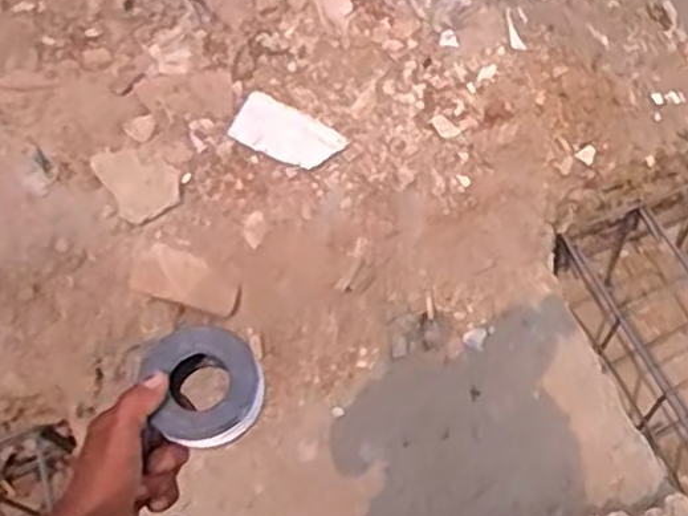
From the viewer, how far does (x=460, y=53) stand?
1960mm

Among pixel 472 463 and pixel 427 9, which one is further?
pixel 427 9

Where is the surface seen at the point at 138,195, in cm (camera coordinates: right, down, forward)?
(-39.2, -12.0, 177.1)

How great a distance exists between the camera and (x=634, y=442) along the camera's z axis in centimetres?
174.1

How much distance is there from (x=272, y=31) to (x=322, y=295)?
59.0 centimetres

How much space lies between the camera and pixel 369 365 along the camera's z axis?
1796mm

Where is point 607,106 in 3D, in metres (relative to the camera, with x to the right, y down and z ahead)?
(0.635, -0.366, 1.988)

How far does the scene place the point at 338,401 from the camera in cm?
177.4

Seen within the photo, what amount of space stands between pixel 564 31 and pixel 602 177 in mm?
366

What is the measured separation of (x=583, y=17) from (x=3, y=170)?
137.4cm

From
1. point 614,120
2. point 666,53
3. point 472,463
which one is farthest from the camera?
point 666,53

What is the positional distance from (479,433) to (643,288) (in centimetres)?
96.6

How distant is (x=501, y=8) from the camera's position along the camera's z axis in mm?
2016

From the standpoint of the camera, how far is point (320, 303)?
184.3 centimetres

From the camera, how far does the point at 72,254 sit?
5.892 ft

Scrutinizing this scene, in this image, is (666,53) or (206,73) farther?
(666,53)

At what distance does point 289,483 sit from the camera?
1.735 metres

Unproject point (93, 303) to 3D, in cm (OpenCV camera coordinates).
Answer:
(-49.0, 9.3, 181.7)

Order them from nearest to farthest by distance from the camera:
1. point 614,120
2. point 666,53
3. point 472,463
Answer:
point 472,463 → point 614,120 → point 666,53

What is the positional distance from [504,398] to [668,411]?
75.3 centimetres

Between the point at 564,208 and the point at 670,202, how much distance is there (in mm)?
513

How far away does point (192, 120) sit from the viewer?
184.3cm

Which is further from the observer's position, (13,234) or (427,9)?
(427,9)
